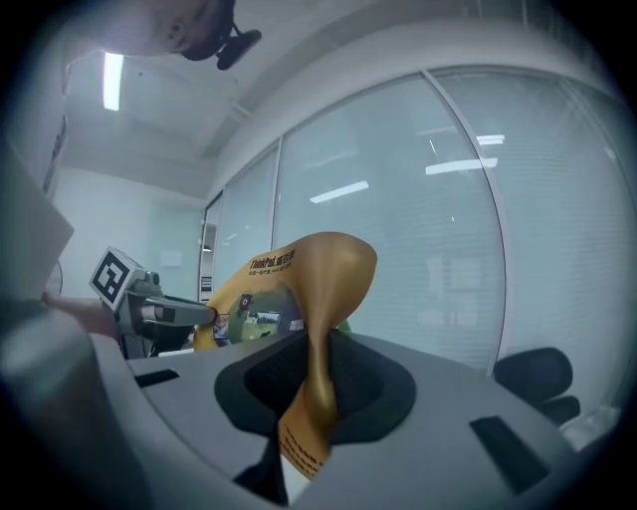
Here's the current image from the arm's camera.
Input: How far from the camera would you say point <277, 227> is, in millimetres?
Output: I'd estimate 898 millimetres.
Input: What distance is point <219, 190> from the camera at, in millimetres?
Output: Point <219, 190> sits about 1682 millimetres away.
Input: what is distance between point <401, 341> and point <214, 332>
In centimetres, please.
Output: The distance is about 56.2 centimetres.
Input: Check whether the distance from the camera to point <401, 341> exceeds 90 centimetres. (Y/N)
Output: N
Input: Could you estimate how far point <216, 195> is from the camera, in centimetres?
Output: Point <216, 195> sits about 175.0 centimetres away.
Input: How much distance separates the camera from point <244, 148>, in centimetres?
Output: The camera is 141.1 centimetres from point <244, 148>.
